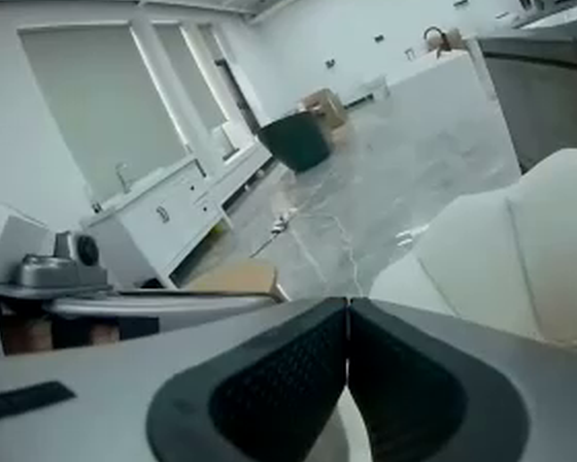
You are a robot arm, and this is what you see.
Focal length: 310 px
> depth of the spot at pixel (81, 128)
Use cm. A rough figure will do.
The spot at pixel (81, 128) sits about 253 cm away.
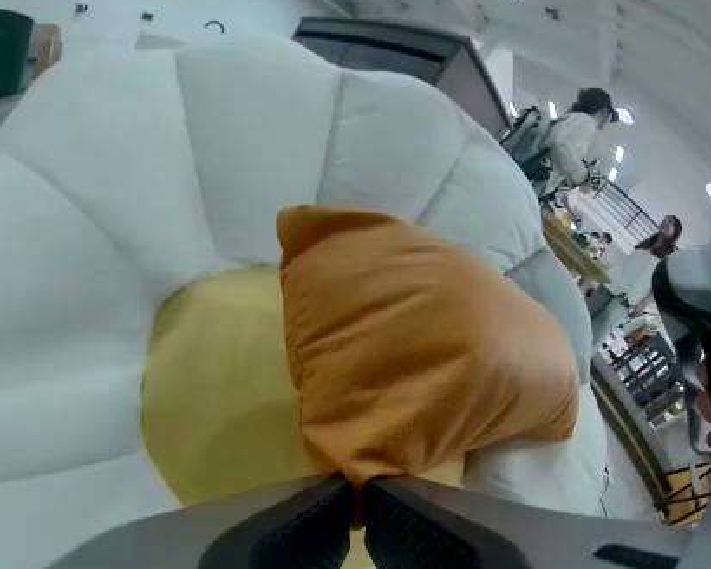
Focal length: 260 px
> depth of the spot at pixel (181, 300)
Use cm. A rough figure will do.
The spot at pixel (181, 300) sits about 22 cm away.
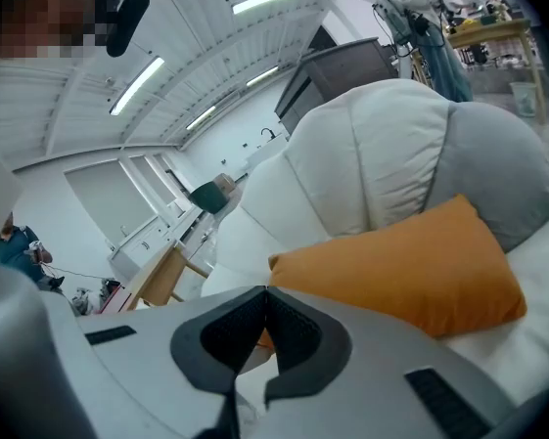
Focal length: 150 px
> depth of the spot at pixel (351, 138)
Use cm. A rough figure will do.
The spot at pixel (351, 138) sits about 32 cm away.
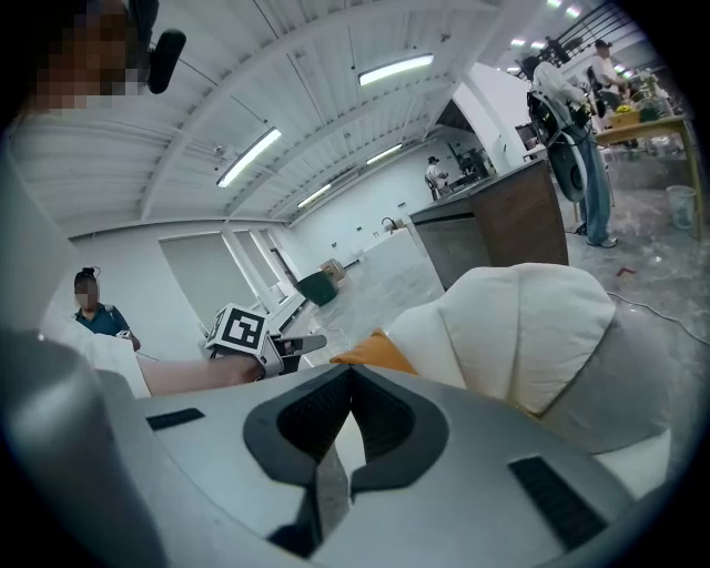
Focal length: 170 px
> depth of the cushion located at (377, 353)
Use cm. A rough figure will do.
The cushion located at (377, 353) sits about 44 cm away.
